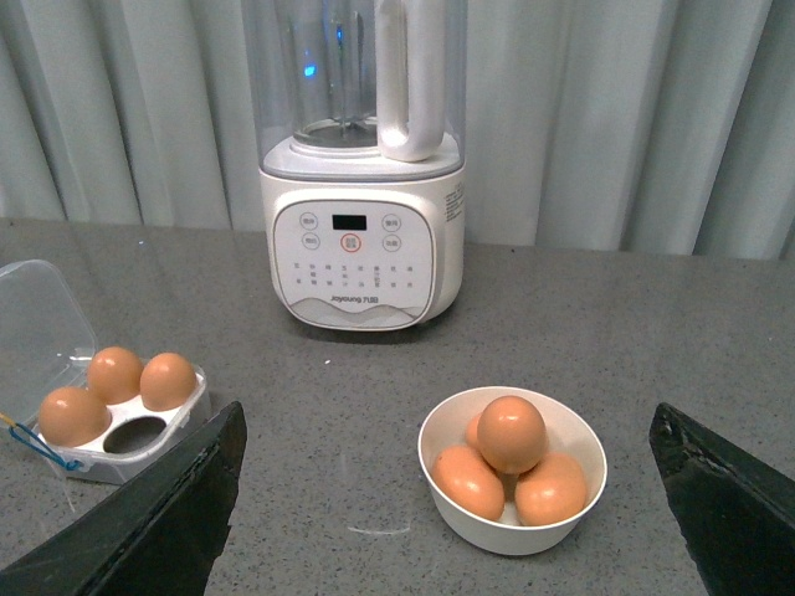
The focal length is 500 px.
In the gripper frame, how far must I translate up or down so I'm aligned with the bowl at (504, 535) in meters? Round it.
0.19 meters down.
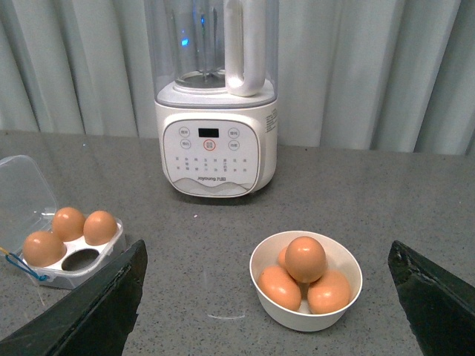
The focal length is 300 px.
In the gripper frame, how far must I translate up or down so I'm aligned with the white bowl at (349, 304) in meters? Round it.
0.18 meters down.
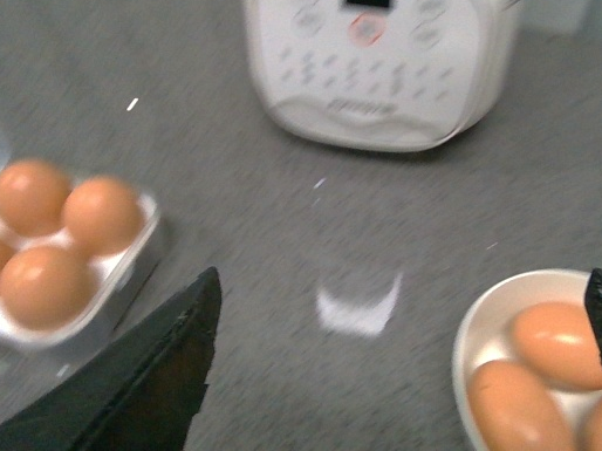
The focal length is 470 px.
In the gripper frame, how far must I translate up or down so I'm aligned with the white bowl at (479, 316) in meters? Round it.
0.11 meters down.
